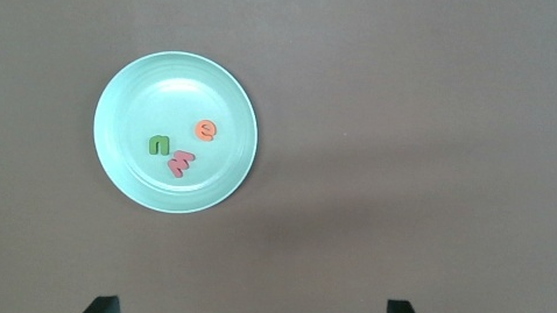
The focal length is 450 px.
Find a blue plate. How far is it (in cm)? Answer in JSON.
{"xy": [174, 128], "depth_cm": 56.8}
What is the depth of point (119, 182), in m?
0.557
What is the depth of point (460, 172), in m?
0.577
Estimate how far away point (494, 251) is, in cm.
59.2
